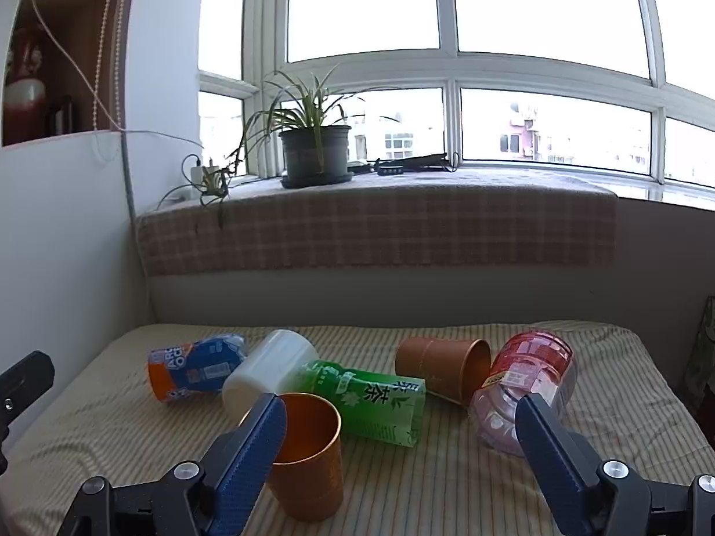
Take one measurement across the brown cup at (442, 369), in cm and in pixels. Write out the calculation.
Real span ≈ 5.7 cm
Endpoints: (441, 398), (444, 339)
Span in pixels = sqrt((444 - 441)^2 + (398 - 339)^2) = 59 px
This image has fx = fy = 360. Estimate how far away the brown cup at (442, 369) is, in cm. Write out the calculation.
Distance = focal length * real span / span in pixels = 360 * 5.7 / 59 = 34.8 cm
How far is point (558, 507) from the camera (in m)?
0.073
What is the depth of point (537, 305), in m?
0.587
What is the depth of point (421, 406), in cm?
29.5
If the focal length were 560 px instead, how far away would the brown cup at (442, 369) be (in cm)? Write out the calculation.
Distance = focal length * real span / span in pixels = 560 * 5.7 / 59 = 54.1 cm
